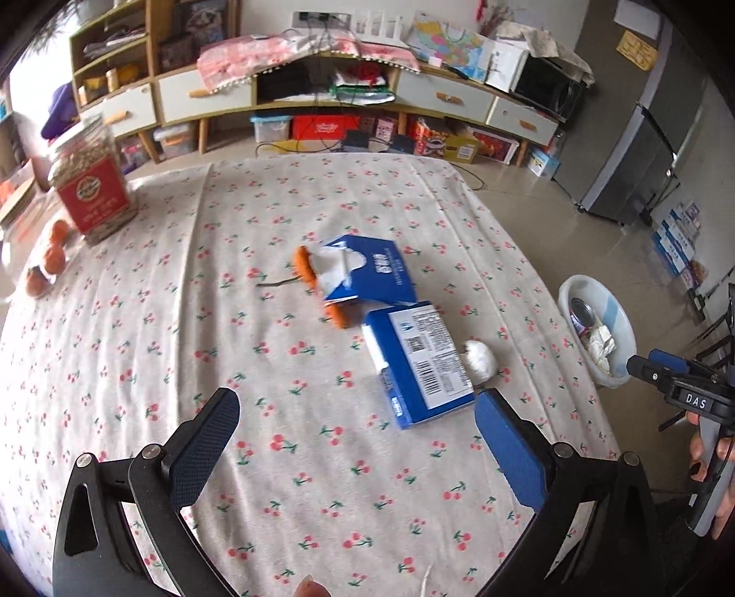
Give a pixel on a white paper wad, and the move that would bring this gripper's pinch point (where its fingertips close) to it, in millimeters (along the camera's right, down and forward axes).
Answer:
(480, 361), offset (96, 6, 74)

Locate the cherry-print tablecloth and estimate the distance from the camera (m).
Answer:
[276,368], 0.202 m

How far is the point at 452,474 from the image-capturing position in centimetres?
17.3

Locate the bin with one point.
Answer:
(597,326)

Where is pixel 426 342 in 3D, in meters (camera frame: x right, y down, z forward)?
(0.050, 0.024, 0.206)

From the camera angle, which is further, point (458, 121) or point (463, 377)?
point (458, 121)

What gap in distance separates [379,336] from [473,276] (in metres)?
0.14

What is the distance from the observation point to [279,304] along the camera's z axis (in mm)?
231

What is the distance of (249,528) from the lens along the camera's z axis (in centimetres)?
13.4

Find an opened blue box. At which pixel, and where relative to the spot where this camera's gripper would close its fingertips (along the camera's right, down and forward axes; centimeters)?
(372, 273), offset (1.1, -6.2, 8.0)

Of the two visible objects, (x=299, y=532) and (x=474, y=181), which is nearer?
(x=299, y=532)

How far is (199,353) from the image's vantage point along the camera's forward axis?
0.19 m

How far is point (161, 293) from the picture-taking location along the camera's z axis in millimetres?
213

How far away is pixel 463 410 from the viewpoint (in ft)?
0.66

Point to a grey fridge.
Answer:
(643, 152)

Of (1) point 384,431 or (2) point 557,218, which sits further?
(2) point 557,218

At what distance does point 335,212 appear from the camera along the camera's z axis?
0.988ft

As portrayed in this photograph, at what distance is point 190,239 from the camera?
0.25 meters

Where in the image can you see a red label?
(90, 184)

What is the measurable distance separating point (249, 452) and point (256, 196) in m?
0.28

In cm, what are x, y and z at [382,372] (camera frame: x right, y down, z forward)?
(1.7, 4.6, 20.3)

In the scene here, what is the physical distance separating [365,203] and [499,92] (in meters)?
1.23

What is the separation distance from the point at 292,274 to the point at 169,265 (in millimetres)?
128
